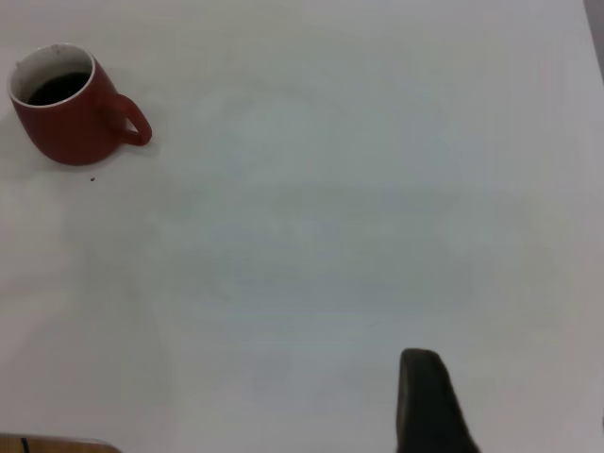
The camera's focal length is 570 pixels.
camera-to-surface at (139, 361) distance:
48.0 cm
cup (x, y):
(71, 109)
